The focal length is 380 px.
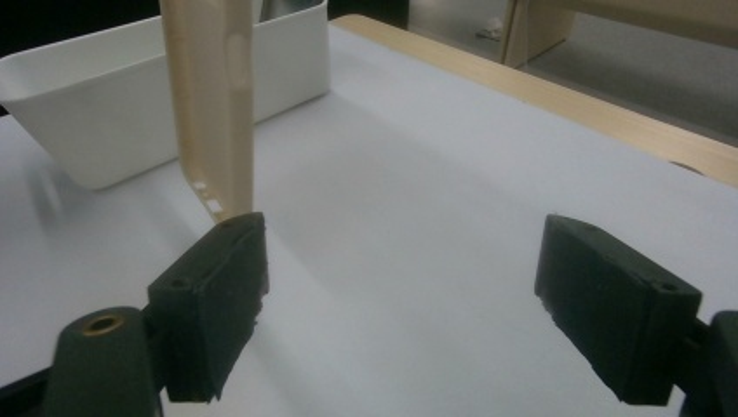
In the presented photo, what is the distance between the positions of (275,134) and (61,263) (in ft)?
0.66

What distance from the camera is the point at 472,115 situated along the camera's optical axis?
38.1 cm

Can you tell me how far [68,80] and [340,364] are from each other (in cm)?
35.0

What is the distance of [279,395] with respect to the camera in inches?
8.06

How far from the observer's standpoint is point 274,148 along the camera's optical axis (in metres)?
0.36

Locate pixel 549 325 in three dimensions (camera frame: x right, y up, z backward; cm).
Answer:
(10.8, -7.0, -22.5)

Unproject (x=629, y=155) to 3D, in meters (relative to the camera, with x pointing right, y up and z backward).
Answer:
(0.226, 0.046, -0.325)

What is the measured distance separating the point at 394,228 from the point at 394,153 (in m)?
0.09

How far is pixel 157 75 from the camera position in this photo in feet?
0.98

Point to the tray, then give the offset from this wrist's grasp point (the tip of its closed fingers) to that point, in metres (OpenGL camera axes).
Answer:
[103,87], offset (-0.208, 0.098, -0.170)

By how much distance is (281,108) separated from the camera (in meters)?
0.39

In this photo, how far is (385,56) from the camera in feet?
1.58

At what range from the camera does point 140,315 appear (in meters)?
0.06

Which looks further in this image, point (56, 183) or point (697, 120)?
point (697, 120)

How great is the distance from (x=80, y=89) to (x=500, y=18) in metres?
2.57

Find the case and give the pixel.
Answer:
(214, 96)

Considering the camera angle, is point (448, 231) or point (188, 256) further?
point (448, 231)

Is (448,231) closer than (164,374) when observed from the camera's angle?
No

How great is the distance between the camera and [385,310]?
0.24m
